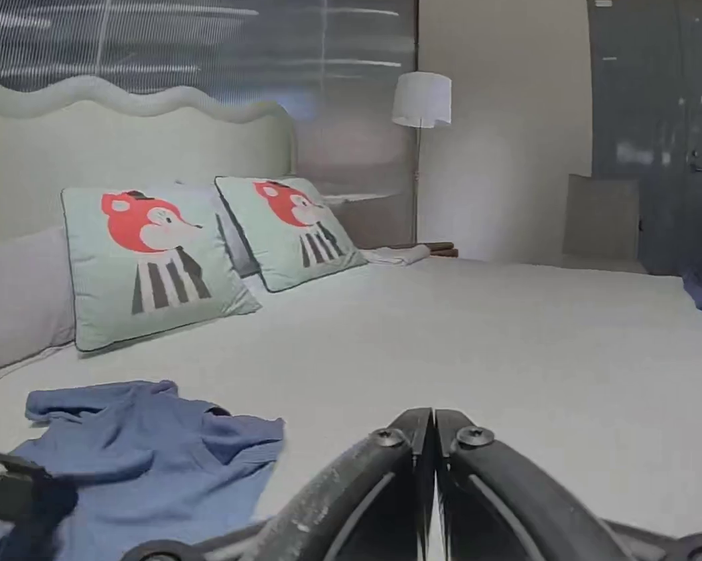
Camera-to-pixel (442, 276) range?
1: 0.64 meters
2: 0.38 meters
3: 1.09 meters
3: 1.09 meters
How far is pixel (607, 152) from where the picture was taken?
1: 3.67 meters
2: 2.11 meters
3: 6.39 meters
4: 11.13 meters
2: 2.11 meters
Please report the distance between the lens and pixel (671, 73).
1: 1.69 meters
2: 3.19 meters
1: 1.69 meters
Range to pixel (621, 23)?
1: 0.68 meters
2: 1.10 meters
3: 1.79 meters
3: 1.79 meters
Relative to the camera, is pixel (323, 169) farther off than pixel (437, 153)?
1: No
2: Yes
1: No
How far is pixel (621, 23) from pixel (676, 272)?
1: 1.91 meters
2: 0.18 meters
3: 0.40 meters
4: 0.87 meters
1: 1.91 meters
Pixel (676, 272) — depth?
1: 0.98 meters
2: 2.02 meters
2: 2.02 meters
